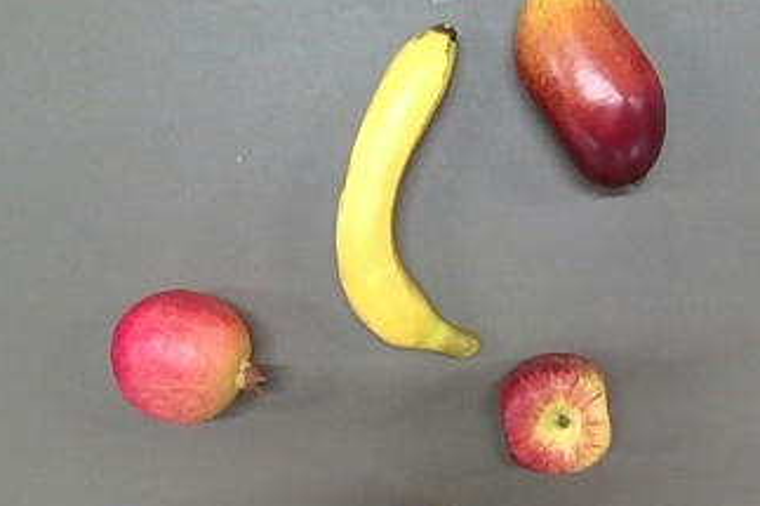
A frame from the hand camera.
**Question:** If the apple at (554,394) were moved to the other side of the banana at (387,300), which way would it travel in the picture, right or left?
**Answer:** left

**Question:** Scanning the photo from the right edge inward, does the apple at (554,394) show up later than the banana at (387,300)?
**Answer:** no

